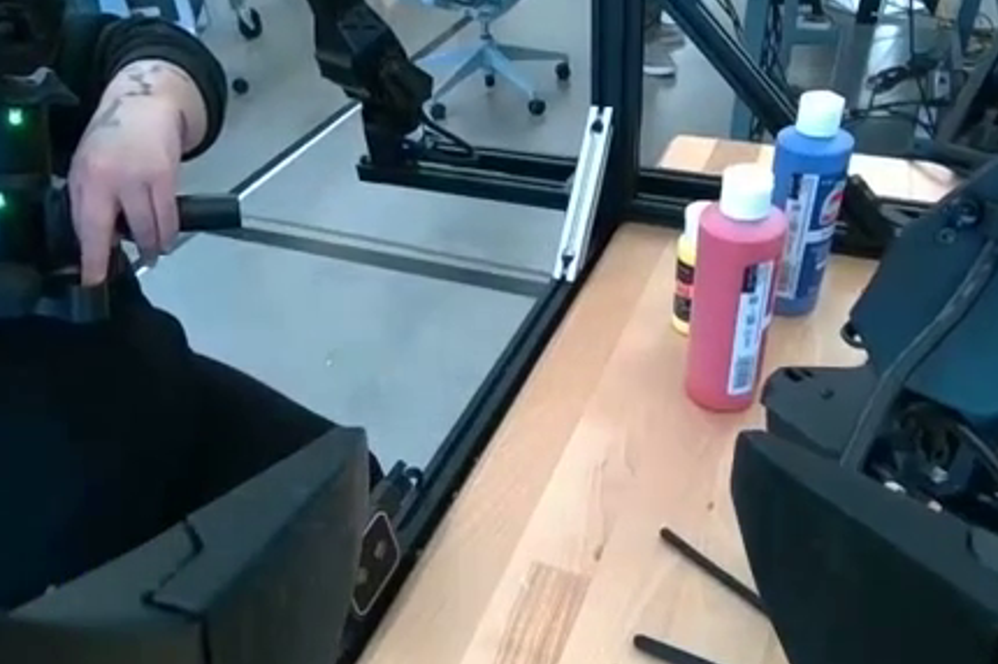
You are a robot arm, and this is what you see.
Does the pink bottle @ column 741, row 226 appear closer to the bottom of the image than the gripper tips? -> no
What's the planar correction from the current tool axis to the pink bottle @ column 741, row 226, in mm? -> right 131 and down 37
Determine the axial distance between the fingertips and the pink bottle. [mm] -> 324
